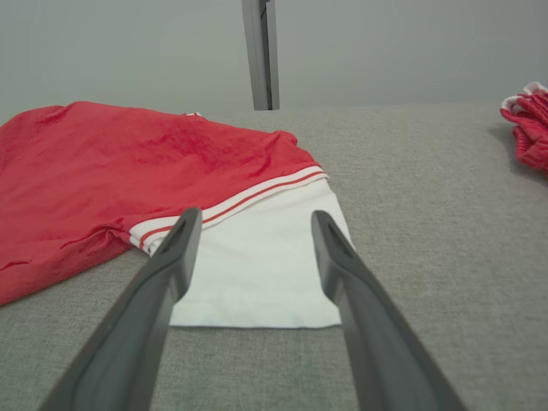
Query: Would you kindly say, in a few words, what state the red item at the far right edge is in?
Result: Bunched up
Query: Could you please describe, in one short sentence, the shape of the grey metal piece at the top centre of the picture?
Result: It is a long, narrow, straight strip.
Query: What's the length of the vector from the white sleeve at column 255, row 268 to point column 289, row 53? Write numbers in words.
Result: Fifty-seven centimetres.
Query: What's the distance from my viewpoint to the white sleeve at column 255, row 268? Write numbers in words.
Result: Seventeen centimetres.
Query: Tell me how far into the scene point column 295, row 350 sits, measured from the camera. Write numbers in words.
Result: Fourteen centimetres.
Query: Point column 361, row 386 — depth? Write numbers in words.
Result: Six centimetres.
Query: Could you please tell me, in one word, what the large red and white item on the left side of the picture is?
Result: Clothing
